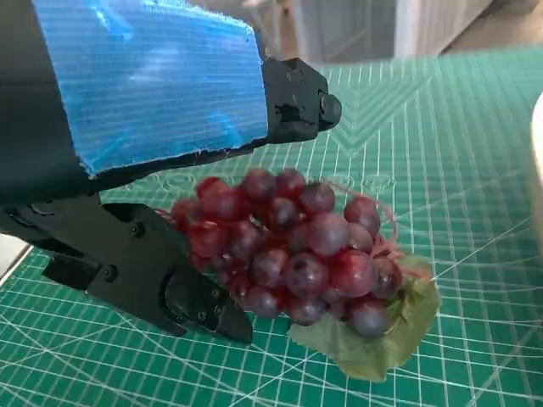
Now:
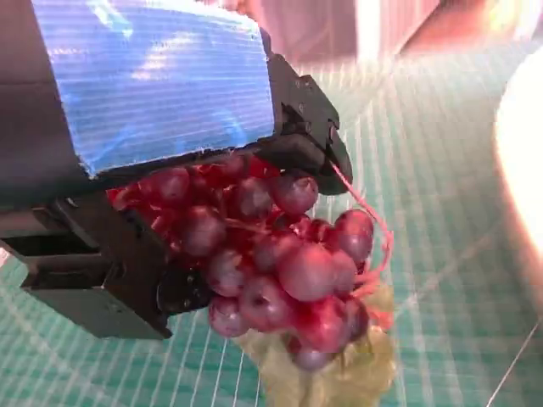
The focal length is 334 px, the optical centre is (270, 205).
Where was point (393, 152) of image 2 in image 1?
[432, 146]
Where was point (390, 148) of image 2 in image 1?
[429, 143]
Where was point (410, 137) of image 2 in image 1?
[448, 133]
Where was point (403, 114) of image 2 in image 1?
[441, 112]
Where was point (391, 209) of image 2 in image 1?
[431, 196]
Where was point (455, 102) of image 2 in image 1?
[493, 102]
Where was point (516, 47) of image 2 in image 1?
out of view
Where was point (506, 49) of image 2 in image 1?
out of view
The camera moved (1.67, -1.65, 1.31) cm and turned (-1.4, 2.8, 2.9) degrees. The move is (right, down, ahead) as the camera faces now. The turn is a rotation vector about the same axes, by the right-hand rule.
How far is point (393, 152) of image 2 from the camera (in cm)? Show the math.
In image 1: (432, 146)
Lens distortion: small
Corrected for the turn = (432, 146) rotated by (1.4, -2.8, -2.9) degrees = (410, 131)
Shift in y = 131 − 152 = -21 px
Pixels from centre = 131 − 205 = -74 px
Depth = (focal length × move down − pixels from centre × move ahead) ÷ shift = (334 × (-1.65) − (-74) × 1.31) ÷ (-21) = (-551.1 − (-96.94)) ÷ (-21) = -454.16 ÷ (-21) = 21.6 cm
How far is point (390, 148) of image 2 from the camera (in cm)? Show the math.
In image 1: (429, 143)
Lens distortion: small
Corrected for the turn = (429, 143) rotated by (1.4, -2.8, -2.9) degrees = (407, 128)
Shift in y = 128 − 148 = -20 px
Pixels from centre = 128 − 205 = -77 px
Depth = (focal length × move down − pixels from centre × move ahead) ÷ shift = (334 × (-1.65) − (-77) × 1.31) ÷ (-20) = (-551.1 − (-100.87)) ÷ (-20) = -450.23 ÷ (-20) = 22.5 cm
